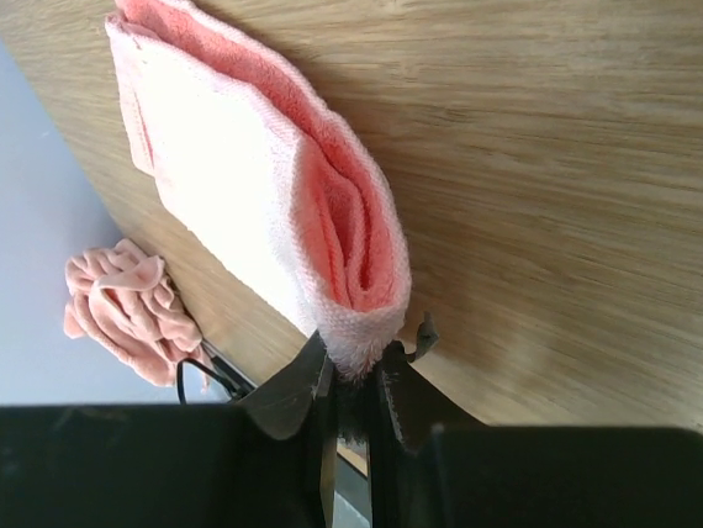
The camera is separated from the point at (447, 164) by 0.14 m.
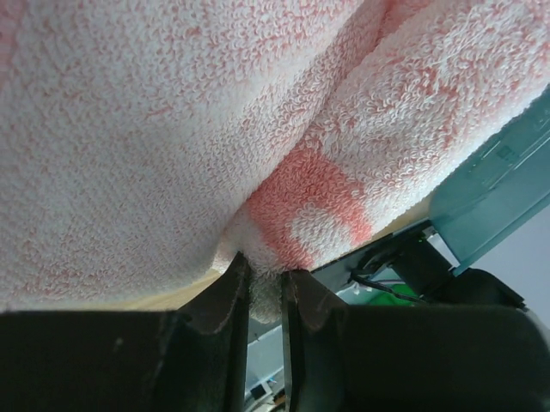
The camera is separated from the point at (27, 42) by 0.07 m.
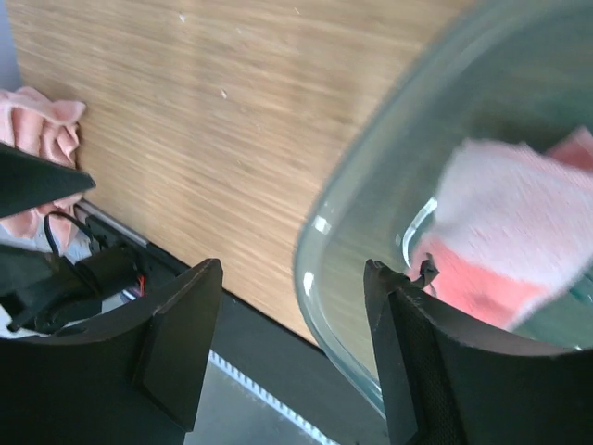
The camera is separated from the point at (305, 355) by 0.38 m.
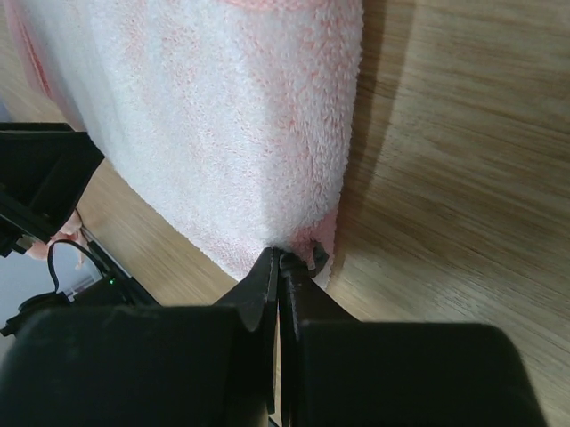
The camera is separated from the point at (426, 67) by 0.08 m.
